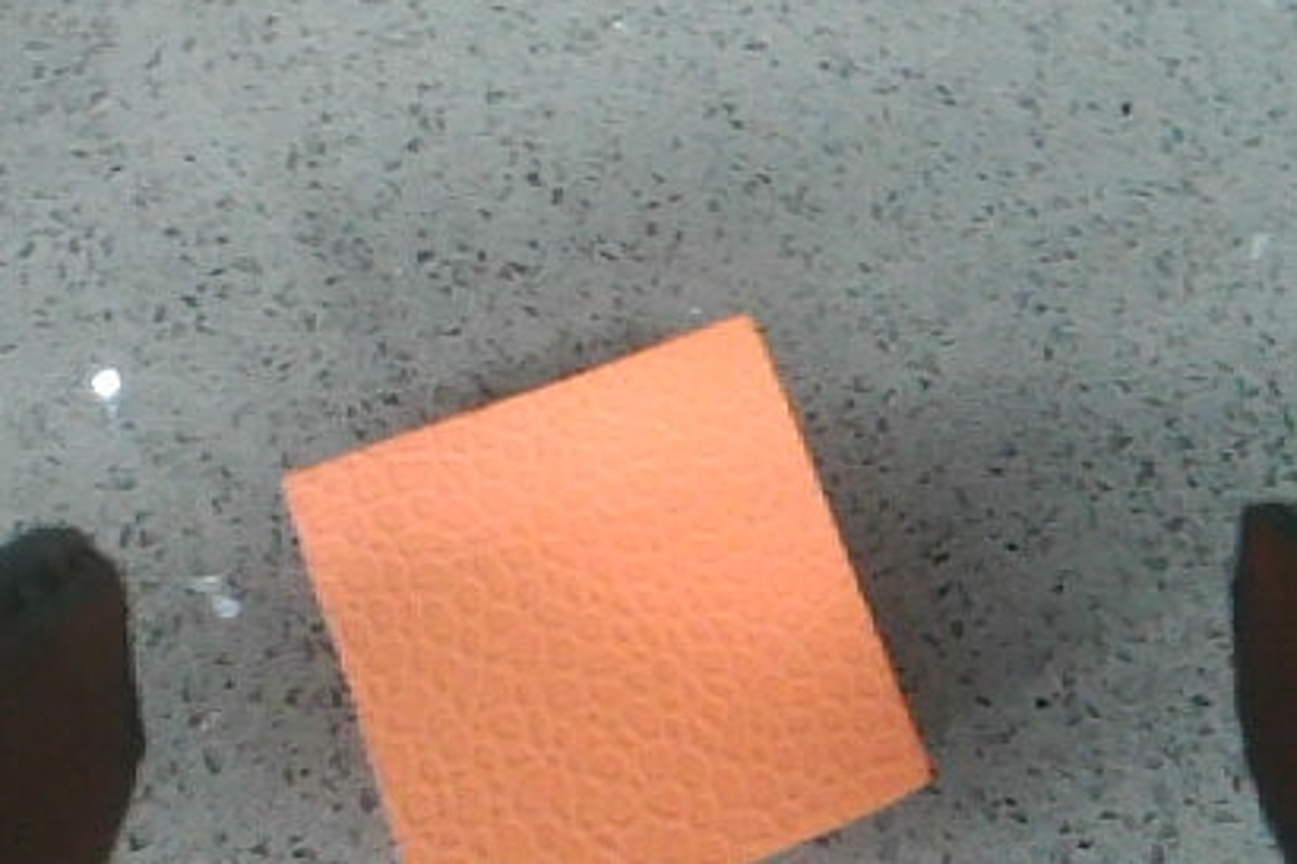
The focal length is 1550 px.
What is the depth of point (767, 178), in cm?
26.1
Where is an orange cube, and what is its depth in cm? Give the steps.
Pixel: (618, 663)
Edge pixels: (366, 734), (840, 548)
Size in pixels = sqrt((840 - 366)**2 + (734 - 548)**2) = 509 px
Actual size ~ 5.7 cm
Depth = focal length * actual size / size in pixels = 1550 * 5.7 / 509 = 17.4 cm
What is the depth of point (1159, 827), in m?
0.231
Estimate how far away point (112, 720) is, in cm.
9.4
